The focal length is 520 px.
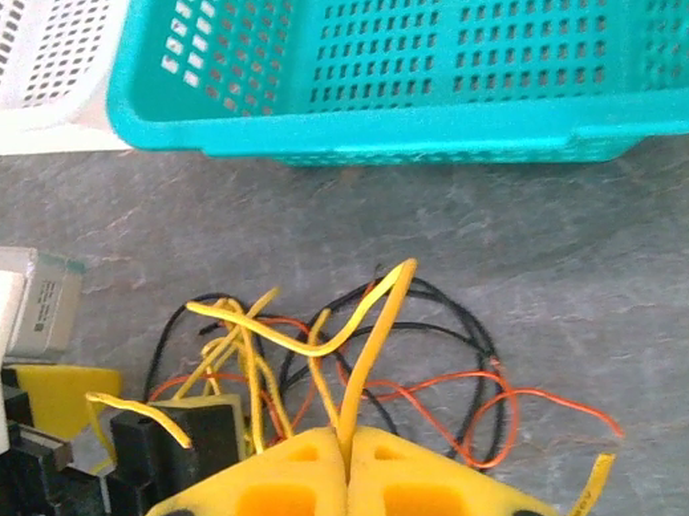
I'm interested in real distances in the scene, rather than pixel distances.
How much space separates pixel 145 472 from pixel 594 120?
20.1 centimetres

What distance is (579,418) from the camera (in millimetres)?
229

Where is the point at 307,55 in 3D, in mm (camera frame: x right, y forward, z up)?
(-24, 333, 130)

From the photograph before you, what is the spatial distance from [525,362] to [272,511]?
196mm

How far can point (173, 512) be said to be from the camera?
64 millimetres

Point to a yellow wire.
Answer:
(381, 325)

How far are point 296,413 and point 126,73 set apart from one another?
0.19 m

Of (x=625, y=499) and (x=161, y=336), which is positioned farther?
(x=161, y=336)

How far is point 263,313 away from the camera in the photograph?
302mm

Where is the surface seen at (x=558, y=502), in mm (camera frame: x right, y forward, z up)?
(93, 224, -107)

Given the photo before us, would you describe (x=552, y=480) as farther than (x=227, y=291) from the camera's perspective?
No

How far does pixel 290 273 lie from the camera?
11.89 inches

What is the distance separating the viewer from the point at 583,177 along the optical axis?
0.835 ft

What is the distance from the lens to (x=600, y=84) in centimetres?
26.0

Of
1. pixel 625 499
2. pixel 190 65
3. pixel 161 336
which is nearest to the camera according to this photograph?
pixel 625 499

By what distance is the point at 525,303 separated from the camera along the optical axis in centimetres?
25.0

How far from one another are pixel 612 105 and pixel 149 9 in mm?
210

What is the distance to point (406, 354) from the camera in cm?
26.5
